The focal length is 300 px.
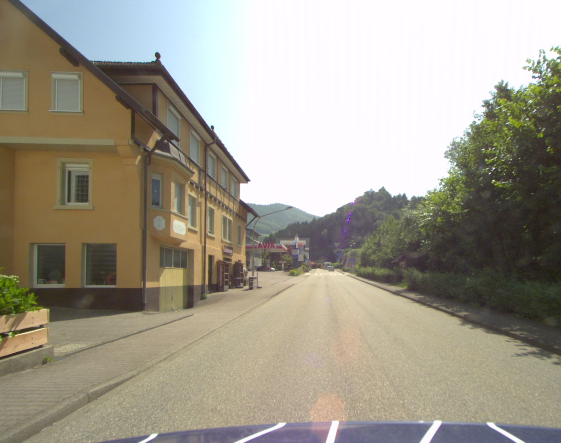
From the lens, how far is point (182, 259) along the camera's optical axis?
611 inches

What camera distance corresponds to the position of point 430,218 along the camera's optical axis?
16599mm

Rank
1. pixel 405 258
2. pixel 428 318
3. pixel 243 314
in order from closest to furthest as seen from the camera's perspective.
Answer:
pixel 428 318 → pixel 243 314 → pixel 405 258

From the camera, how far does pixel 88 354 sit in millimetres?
6256

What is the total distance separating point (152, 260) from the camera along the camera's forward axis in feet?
41.0

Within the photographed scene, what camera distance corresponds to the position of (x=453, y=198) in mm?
15922

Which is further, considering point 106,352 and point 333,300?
point 333,300

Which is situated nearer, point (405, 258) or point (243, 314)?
point (243, 314)

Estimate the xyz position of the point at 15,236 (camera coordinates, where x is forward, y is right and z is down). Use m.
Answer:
(12.29, -8.88, 0.70)

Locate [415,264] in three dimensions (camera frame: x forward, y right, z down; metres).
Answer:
(26.40, 12.66, 3.90)

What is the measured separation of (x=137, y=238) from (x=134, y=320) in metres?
2.91

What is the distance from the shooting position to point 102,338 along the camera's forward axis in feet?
25.3

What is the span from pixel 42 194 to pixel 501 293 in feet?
52.2

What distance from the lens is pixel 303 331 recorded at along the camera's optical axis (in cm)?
769

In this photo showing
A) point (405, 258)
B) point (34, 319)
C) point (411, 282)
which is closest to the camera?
point (34, 319)

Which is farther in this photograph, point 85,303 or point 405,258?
point 405,258

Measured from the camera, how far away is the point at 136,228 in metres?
11.8

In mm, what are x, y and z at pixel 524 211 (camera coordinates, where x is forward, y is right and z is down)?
(8508, 7722, -402)

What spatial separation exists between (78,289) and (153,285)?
2.24 meters

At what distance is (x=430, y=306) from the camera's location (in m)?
11.3

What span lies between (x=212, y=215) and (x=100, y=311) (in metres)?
8.91

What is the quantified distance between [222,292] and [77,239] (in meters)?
8.52

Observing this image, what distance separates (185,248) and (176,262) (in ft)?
2.62
